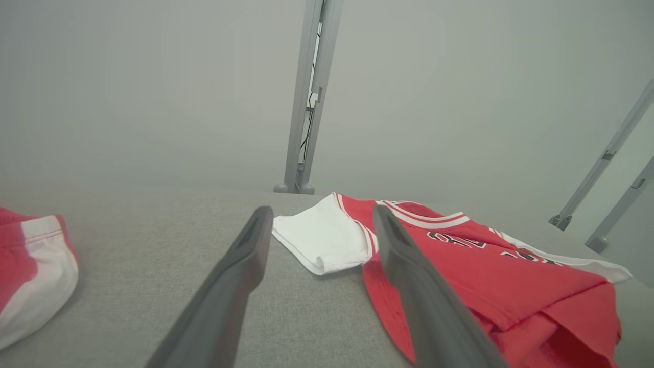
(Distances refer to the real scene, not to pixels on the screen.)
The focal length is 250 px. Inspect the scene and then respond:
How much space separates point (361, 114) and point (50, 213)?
0.587 m

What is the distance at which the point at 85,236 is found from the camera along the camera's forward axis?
9.23 inches

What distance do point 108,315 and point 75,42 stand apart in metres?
0.562

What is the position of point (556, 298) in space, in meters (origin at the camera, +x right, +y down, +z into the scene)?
(0.221, 0.101, 0.234)

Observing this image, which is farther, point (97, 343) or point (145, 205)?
point (145, 205)

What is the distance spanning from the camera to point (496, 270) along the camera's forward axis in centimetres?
24.5

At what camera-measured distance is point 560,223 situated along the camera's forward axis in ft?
3.050

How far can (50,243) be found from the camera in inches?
7.00

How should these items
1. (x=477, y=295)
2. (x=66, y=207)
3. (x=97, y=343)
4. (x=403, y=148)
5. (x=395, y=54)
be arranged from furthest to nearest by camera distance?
(x=403, y=148), (x=395, y=54), (x=66, y=207), (x=477, y=295), (x=97, y=343)

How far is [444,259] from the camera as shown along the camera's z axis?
250 mm

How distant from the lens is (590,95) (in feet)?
2.345

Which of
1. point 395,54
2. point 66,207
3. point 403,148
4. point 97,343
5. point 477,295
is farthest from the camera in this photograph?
point 403,148

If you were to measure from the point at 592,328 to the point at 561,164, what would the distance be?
0.875 metres

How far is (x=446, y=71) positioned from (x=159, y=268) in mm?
704

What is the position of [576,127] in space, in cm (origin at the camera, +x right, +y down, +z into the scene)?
(78.7, -21.7, 76.3)

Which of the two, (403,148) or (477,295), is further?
(403,148)

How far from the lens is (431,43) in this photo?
1.898ft

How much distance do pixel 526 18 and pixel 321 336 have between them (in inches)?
32.48

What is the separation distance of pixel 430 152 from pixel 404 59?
0.879ft

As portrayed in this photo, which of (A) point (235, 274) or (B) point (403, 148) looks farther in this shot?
(B) point (403, 148)

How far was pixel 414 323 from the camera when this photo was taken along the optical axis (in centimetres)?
6.9

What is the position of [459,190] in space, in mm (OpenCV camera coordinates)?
(425, -15, 811)

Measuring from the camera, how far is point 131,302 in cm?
18.8
